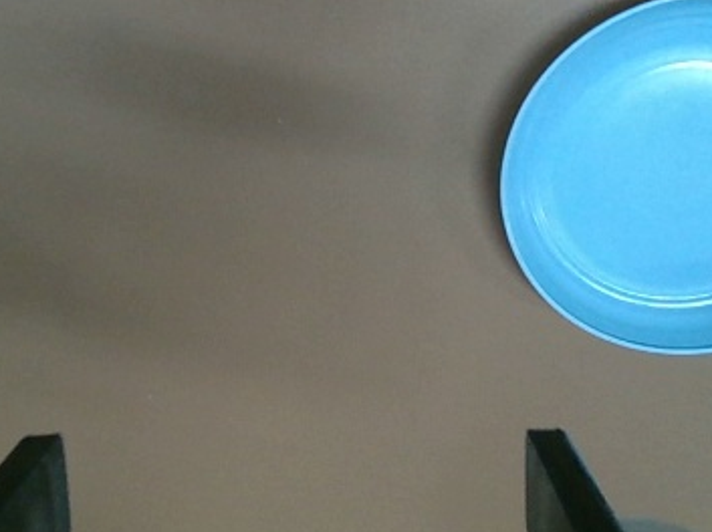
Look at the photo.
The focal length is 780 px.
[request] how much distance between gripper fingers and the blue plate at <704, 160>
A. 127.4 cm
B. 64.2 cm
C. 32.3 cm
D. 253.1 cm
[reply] C
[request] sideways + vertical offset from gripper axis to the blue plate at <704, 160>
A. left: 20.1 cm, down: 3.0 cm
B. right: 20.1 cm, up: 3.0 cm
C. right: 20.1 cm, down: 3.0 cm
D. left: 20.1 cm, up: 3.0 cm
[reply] B
